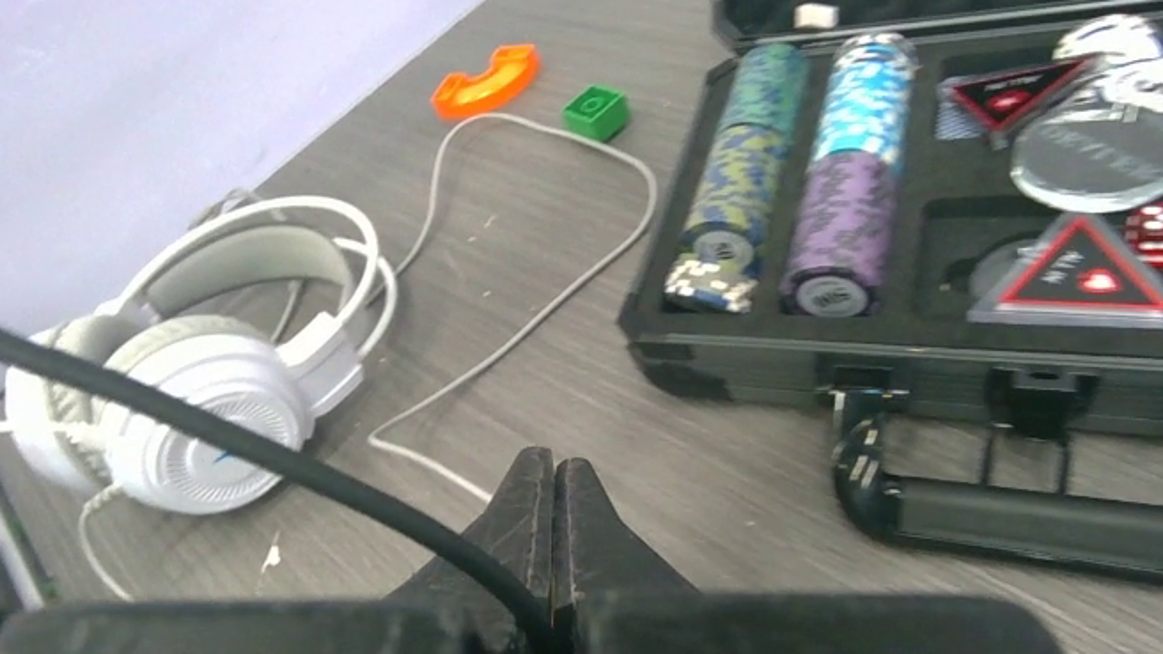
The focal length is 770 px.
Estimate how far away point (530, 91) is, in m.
0.586
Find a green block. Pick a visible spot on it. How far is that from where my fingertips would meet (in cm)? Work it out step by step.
Where the fingertips would meet: pixel (552, 474), depth ≈ 14.9 cm
Green block: pixel (596, 116), depth ≈ 49.8 cm
Forward = object depth - fingertip depth = 49.8 - 14.9 = 34.9 cm
Right of the fingertips ≈ 2.1 cm
Down from the fingertips ≈ -19.1 cm
Straight-line distance = √(forward² + right² + down²) = √(34.9² + 2.1² + (-19.1)²) = 39.8 cm
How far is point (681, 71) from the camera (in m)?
0.537
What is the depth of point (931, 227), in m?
0.328
